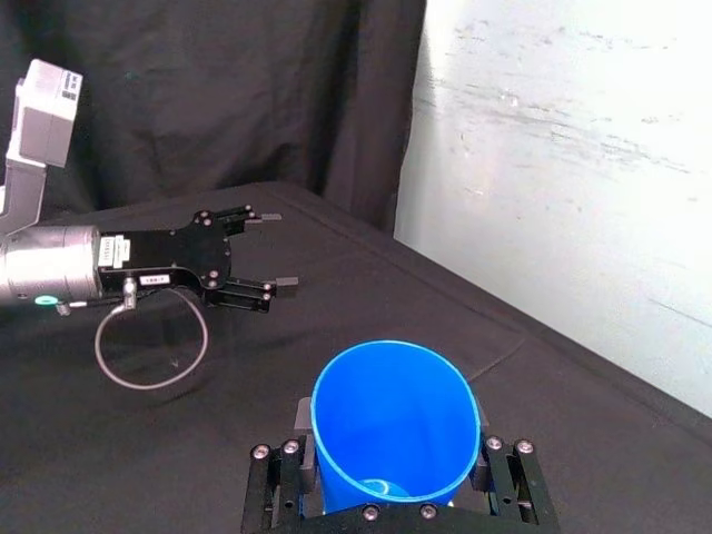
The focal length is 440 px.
1. Say the depth of the point at (635, 462). Report lengths in cm. Leave out the unit.
34.6
2. Need the farther of the point at (116, 343) and the point at (549, 157) from the camera.
point at (549, 157)
3. Looking at this photo, what's the depth of the point at (345, 238)? Report lengths in cm. Leave out the unit.
65.8
4. please estimate depth for the point at (49, 238)
Report lengths in cm. Leave out the unit.
30.7
